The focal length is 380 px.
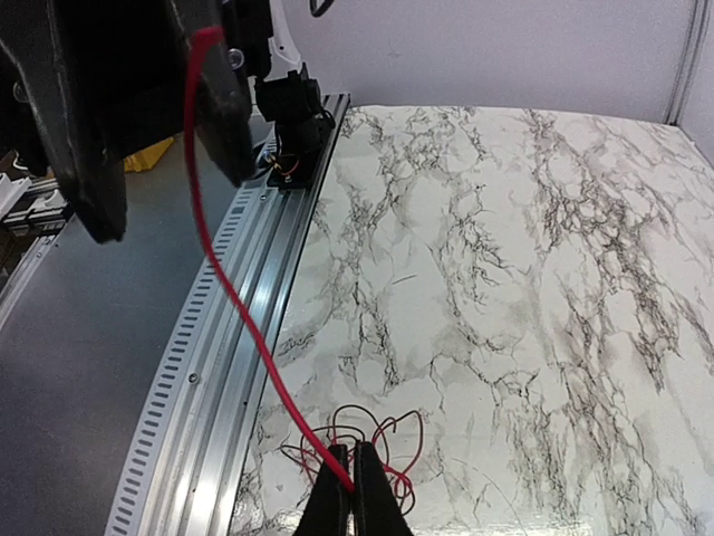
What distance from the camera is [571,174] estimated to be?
1.602 ft

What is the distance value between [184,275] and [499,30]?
0.674 meters

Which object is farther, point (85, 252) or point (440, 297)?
point (85, 252)

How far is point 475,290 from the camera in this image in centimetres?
38.3

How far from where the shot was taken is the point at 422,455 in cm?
28.4

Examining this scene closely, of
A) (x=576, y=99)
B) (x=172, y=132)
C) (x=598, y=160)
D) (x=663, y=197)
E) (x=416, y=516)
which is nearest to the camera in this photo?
(x=172, y=132)

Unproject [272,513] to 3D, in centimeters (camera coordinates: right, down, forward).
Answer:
(-6.0, 20.0, 26.4)

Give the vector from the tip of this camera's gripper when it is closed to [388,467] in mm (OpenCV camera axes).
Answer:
(32, 111, 188)

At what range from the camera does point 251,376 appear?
0.355 metres

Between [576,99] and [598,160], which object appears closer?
[598,160]

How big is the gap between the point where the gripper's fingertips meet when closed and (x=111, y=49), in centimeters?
13.8

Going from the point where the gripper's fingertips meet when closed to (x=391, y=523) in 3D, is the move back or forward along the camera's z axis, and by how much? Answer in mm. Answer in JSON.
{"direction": "back", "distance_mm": 34}

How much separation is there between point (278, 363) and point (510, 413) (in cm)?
21.8

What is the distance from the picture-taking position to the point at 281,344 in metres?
0.372

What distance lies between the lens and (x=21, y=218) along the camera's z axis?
0.624m

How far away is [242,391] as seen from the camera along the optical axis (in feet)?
1.132

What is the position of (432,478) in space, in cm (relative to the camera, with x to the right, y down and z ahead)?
(6.7, 16.9, 26.9)

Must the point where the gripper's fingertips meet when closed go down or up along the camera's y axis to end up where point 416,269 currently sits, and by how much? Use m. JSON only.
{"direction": "up", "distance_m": 0.047}

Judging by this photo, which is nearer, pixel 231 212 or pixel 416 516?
pixel 416 516

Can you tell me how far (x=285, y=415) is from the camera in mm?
322

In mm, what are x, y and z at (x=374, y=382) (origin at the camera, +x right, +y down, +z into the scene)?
(24, 104, 334)

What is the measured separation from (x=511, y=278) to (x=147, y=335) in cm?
41.4

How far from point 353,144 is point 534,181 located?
0.287m

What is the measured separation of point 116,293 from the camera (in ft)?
1.499

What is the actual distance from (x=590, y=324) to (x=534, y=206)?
0.182m

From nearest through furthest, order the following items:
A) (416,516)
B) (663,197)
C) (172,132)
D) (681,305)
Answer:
(172,132)
(416,516)
(681,305)
(663,197)

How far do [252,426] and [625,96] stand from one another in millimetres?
882
